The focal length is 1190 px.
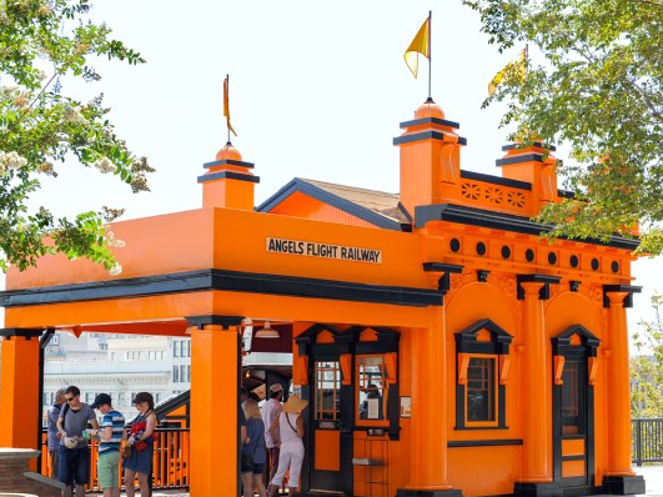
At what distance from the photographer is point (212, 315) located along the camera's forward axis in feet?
48.6

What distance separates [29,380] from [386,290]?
5794mm

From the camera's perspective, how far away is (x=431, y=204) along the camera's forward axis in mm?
17845

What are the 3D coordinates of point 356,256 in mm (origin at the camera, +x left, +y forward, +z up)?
(-356, 16920, -116)

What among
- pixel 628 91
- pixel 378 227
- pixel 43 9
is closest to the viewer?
pixel 43 9

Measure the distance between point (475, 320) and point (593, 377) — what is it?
3232mm

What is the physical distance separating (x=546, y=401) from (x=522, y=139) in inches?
190

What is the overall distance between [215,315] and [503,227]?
5.69 meters

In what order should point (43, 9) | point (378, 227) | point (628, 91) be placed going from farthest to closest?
point (378, 227) → point (628, 91) → point (43, 9)

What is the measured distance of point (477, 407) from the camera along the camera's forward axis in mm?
18364

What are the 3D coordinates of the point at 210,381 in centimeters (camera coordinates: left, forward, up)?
(151, 1475, -165)

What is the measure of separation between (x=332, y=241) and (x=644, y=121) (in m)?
4.50

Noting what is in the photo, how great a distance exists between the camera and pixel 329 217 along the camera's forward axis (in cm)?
1906

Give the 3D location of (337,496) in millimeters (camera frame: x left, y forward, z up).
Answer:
(-97, 18359, -3843)

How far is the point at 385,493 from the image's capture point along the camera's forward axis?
17747 millimetres

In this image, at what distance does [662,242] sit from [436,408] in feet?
13.4

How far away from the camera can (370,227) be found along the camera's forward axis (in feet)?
56.7

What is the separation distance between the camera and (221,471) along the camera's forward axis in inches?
578

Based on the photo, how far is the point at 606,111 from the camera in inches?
595

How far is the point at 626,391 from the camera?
2083 cm

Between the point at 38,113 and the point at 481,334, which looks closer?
the point at 38,113

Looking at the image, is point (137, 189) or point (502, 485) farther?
point (502, 485)

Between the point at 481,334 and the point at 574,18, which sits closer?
the point at 574,18
